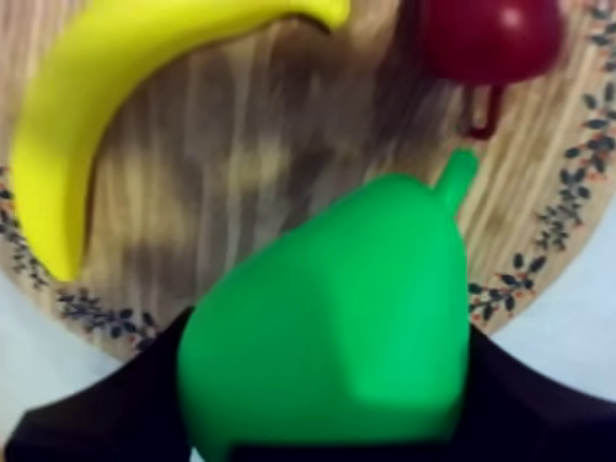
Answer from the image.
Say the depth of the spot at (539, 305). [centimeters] Its depth is about 23.0 centimeters.
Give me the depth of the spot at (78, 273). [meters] The depth is 0.193 meters.
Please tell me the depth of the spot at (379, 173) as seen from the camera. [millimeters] 201 millimeters.
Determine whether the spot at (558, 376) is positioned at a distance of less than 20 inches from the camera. Yep.
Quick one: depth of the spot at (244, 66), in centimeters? 18.4 centimeters.
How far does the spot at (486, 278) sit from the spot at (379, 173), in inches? About 2.9 inches apart.
